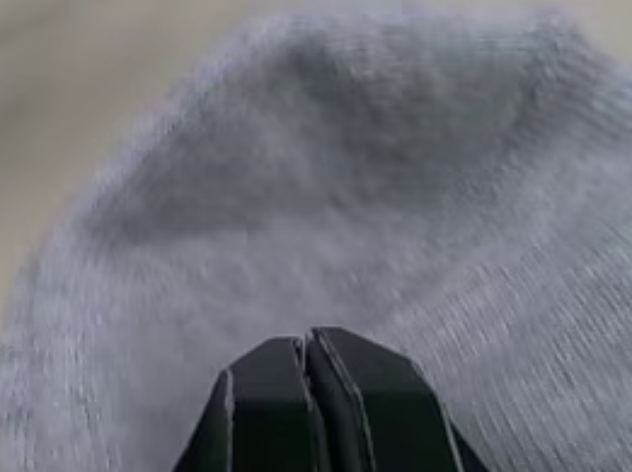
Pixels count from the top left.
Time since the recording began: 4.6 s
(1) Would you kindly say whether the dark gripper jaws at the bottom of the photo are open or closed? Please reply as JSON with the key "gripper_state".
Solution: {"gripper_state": "closed"}
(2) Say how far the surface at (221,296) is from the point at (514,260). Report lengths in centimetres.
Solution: around 3.3 centimetres
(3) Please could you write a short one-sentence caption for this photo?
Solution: A close-up of soft grey ribbed fabric on a beige surface, seen from behind a dark gripper.
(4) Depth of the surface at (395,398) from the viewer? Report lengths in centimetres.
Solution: around 7.4 centimetres
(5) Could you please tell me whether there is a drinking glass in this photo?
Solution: No, there is no drinking glass in view.
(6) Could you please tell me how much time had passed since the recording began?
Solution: 4.6 seconds
